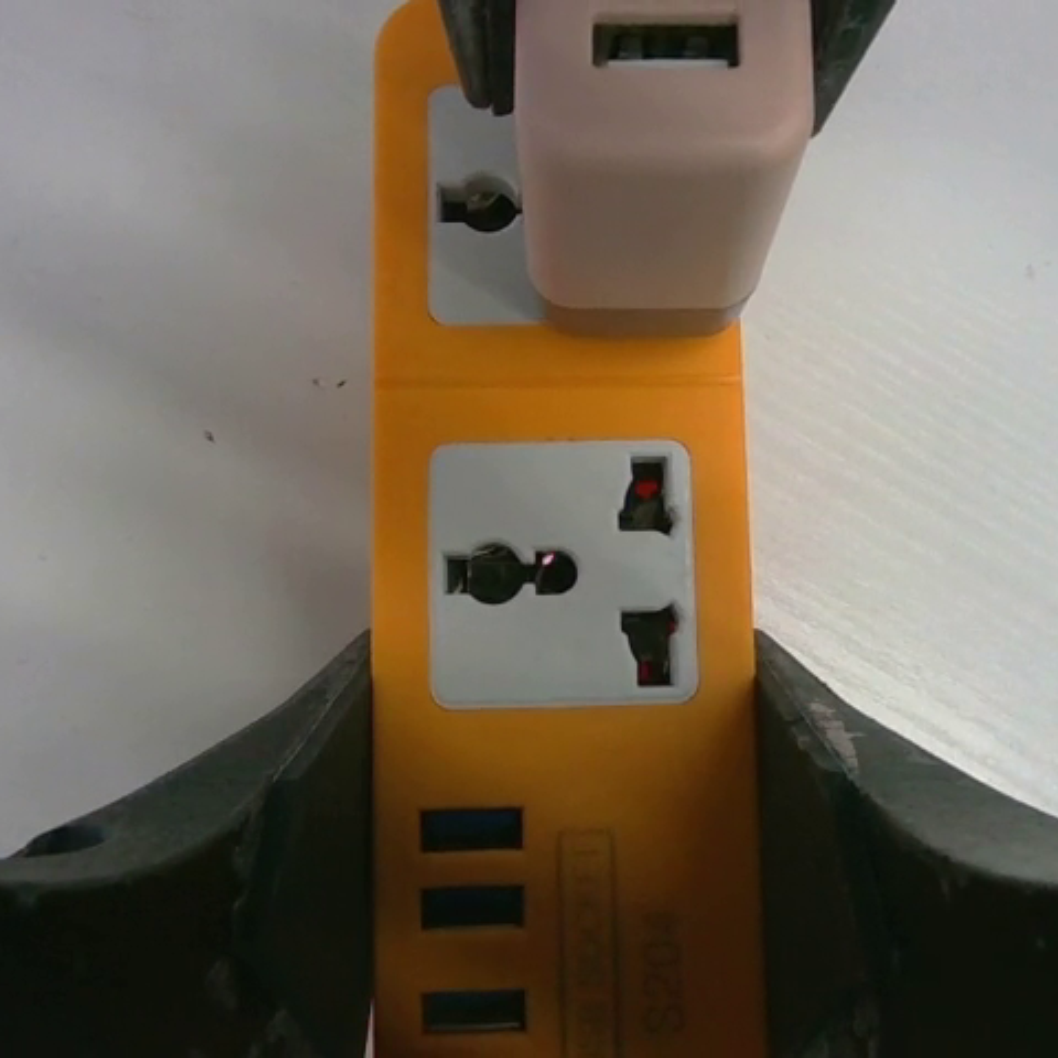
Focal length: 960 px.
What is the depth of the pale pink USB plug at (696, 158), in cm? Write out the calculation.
Actual size: about 2.5 cm
Edge pixels: (519, 158), (803, 158)
Size in pixels = 803 - 519 = 284 px
Distance = focal length * actual size / size in pixels = 960 * 2.5 / 284 = 8.5 cm
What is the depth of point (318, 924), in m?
0.10
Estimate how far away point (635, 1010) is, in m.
0.11
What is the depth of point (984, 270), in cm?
19.2
